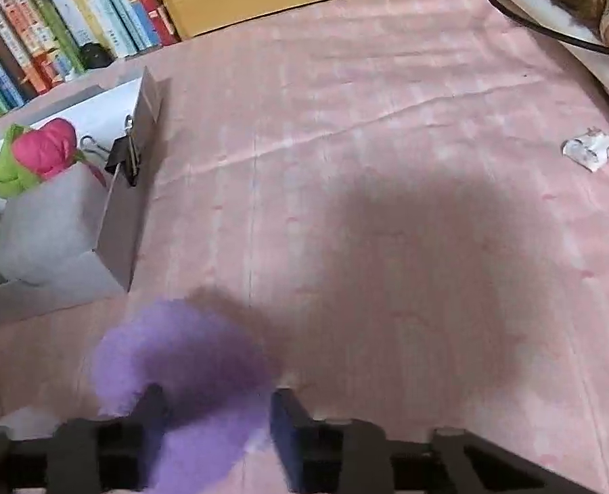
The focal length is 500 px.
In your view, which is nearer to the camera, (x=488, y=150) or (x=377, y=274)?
(x=377, y=274)

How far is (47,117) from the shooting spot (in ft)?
1.319

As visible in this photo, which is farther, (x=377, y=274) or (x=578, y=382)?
(x=377, y=274)

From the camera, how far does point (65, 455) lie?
69 millimetres

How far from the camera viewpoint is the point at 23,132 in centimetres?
28.0

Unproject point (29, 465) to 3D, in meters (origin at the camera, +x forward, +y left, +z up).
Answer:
(0.071, 0.046, -0.038)

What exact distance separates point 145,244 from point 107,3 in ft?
1.244

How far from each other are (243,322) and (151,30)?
445 millimetres

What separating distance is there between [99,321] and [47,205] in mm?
69

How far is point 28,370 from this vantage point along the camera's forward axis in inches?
9.18

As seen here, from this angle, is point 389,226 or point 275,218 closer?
point 389,226

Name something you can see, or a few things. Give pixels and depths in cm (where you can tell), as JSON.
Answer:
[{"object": "purple cloth", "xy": [184, 379]}, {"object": "grey box", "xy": [120, 224], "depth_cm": 26.7}]

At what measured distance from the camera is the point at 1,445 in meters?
0.070

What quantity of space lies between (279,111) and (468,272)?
0.614ft

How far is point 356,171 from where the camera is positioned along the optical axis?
276 mm

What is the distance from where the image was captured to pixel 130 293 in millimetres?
255

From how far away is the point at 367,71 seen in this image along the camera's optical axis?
350mm

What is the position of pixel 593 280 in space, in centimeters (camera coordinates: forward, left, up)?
(19.1, -12.5, -1.2)
